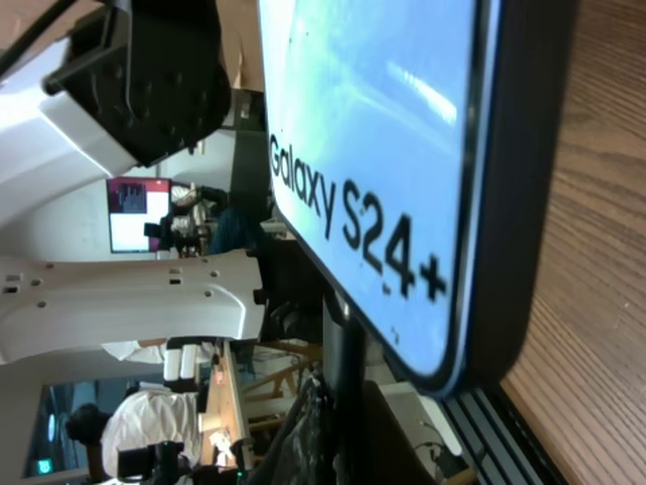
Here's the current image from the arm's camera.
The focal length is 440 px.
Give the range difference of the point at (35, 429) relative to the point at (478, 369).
The point at (35, 429) is farther by 155.3 in.
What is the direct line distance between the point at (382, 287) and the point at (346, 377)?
~1.5 in
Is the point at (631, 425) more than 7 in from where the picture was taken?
yes
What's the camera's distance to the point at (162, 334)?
It's roughly 14.4 in from the lens.
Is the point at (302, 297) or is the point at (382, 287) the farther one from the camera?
It would be the point at (302, 297).
